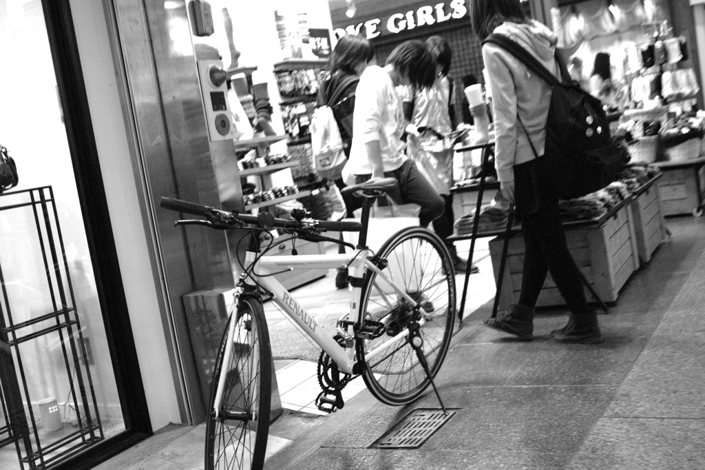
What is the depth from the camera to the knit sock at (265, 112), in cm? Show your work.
Edge pixels: (258, 83), (266, 136)
Actual span across the view ~ 36.8 cm
Apparent span = sqrt((266 - 258)**2 + (136 - 83)**2) = 54 px
Focal length ~ 800 px
Distance from the camera = focal length * actual span / apparent span = 800 * 36.8 / 54 = 545.2 cm
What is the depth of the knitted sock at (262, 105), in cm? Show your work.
Edge pixels: (258, 83), (266, 136)
Actual span across the view ~ 36.8 cm
Apparent span = sqrt((266 - 258)**2 + (136 - 83)**2) = 54 px
Distance from the camera = focal length * actual span / apparent span = 800 * 36.8 / 54 = 545.2 cm
